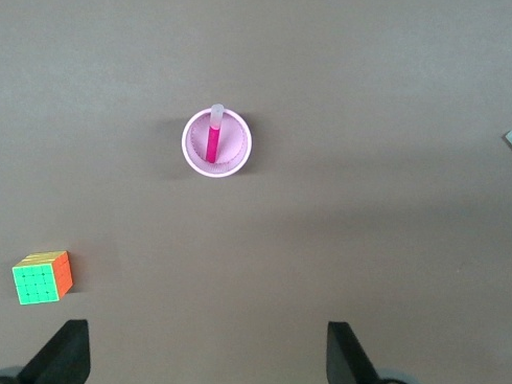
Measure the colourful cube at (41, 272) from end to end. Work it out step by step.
Real size ≈ 7.4 cm
Edge pixels: (38, 254), (46, 301)
Apparent size = √((46 - 38)² + (301 - 254)²) = 48 px
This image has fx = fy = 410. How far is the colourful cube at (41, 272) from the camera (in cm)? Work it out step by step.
Depth = focal length · real size / apparent size = 410 · 7.4 / 48 = 63.2 cm
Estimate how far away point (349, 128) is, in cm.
61.9
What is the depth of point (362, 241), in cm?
65.4
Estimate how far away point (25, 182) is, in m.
0.625
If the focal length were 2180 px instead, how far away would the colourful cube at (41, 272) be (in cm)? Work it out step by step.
Depth = focal length · real size / apparent size = 2180 · 7.4 / 48 = 336.1 cm
